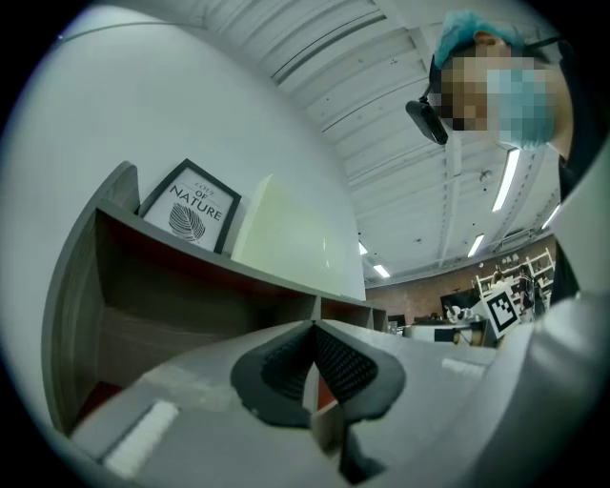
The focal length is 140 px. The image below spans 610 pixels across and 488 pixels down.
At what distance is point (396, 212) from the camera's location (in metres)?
2.182

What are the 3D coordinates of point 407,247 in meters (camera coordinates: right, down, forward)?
(2.435, 0.006, 3.120)

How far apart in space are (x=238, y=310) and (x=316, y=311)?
15.1 centimetres

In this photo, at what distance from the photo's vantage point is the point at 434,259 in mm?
3611

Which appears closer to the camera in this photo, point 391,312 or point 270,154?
point 270,154

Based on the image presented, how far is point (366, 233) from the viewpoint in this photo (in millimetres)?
2745

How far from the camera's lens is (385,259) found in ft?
12.298

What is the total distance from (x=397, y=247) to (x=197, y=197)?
3767mm

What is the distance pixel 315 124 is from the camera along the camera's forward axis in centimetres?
118.0

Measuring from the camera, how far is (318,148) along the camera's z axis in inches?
38.29

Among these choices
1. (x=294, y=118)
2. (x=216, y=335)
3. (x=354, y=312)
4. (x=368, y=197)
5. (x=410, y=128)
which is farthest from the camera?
(x=368, y=197)

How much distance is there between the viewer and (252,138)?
42.8cm

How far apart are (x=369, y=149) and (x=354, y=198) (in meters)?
0.764

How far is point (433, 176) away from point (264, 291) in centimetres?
246.0

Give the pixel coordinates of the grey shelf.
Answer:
(86, 276)

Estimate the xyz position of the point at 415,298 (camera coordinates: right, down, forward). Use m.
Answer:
(3.609, 1.749, 4.048)

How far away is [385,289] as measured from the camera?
489.1 cm
